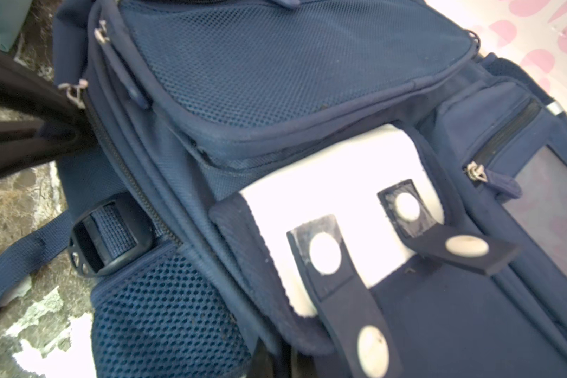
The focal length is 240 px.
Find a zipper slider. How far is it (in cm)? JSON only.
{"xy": [503, 183], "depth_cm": 17.0}
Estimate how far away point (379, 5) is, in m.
0.181
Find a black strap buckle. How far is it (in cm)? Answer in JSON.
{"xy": [92, 261], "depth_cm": 12.1}
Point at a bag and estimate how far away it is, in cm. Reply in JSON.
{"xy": [310, 233], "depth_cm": 9.9}
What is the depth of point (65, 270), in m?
0.173
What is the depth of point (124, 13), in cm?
11.1
